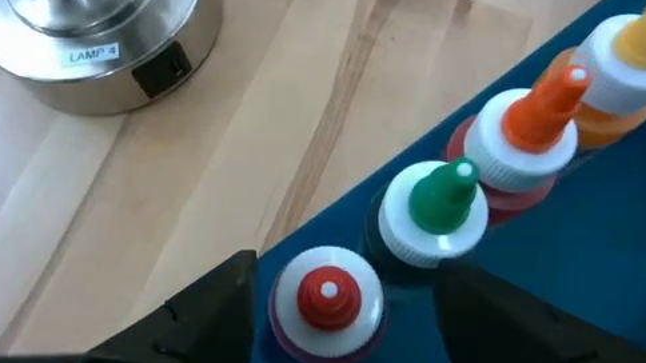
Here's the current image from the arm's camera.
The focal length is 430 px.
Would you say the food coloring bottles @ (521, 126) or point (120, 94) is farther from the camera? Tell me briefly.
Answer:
Point (120, 94) is more distant.
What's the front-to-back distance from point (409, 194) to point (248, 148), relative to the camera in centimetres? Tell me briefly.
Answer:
Depth difference is 12.1 cm.
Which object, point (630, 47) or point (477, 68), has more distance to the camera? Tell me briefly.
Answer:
Point (477, 68) sits farther back.
